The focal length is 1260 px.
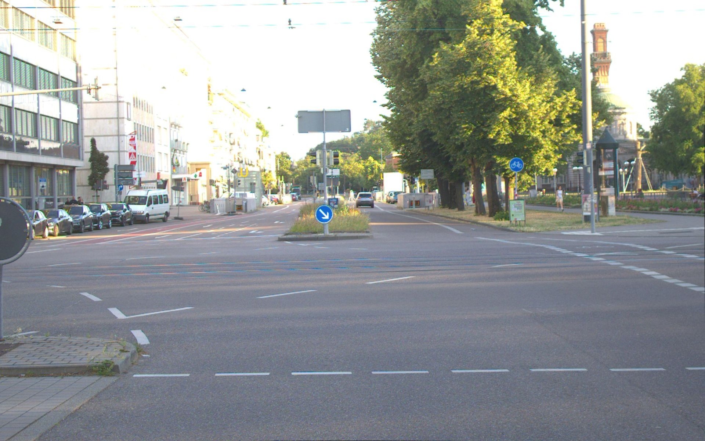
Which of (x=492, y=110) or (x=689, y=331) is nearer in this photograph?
(x=689, y=331)

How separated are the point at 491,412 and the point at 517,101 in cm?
4965

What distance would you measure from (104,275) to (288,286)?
553 cm

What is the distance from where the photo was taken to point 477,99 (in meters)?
61.0

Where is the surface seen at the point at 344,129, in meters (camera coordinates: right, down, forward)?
(-0.21, -3.23, 47.33)

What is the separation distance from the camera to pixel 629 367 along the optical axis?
11.5 metres

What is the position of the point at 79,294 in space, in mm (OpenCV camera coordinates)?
(-4235, 1225, 19698)

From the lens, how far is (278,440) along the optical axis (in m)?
8.21

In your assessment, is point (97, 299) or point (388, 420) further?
point (97, 299)

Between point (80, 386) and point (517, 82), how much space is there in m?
49.9

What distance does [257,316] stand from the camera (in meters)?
16.1

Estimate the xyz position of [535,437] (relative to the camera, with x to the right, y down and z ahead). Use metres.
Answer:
(1.21, 1.44, 8.23)

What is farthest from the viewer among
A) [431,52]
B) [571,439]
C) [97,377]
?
[431,52]

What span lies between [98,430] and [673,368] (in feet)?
17.9

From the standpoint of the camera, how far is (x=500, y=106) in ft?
196

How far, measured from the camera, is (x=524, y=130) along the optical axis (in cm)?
6170

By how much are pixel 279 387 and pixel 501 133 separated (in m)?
49.0

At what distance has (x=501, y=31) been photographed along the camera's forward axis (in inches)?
2407

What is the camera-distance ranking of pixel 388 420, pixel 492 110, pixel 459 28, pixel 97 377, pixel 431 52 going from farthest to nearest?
pixel 431 52 → pixel 459 28 → pixel 492 110 → pixel 97 377 → pixel 388 420

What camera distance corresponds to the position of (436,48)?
7063cm

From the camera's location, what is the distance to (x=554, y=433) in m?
8.41

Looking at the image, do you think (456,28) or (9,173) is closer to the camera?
(456,28)

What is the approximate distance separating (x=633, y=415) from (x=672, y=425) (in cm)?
41
